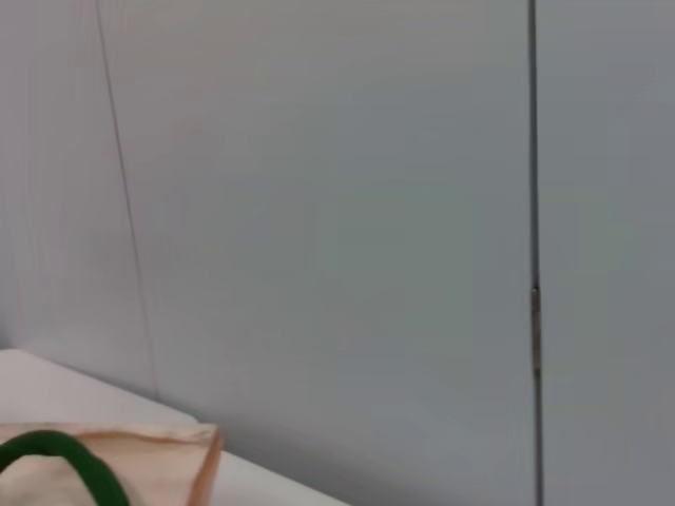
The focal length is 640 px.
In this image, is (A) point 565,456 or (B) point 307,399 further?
(B) point 307,399

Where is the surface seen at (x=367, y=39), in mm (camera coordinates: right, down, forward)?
(14, -131, 389)

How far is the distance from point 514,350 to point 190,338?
32.0 cm

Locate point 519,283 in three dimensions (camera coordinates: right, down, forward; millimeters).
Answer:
(99, 16, 361)

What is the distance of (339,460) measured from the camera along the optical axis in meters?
0.497

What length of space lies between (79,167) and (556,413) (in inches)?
19.76

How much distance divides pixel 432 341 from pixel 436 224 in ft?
0.256

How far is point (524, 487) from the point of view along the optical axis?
0.394 metres

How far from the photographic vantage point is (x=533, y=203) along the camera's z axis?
1.130 ft

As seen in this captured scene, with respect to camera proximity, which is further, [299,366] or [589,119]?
[299,366]

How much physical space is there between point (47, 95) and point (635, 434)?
601 mm

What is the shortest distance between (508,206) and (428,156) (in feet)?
0.190

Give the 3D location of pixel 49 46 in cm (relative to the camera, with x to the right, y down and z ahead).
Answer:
(-28.7, -20.2, 62.6)

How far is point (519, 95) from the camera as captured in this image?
335mm

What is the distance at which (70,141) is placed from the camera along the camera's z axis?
63.9 centimetres

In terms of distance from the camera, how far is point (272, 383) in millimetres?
526

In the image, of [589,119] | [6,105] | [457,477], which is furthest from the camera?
[6,105]

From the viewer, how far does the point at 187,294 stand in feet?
1.879

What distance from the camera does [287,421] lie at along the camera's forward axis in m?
0.525

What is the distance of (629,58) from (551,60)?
0.037 m

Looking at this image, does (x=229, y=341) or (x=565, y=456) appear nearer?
(x=565, y=456)

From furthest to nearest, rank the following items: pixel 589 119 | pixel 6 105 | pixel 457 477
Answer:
1. pixel 6 105
2. pixel 457 477
3. pixel 589 119

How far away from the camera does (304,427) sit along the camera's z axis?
514 millimetres
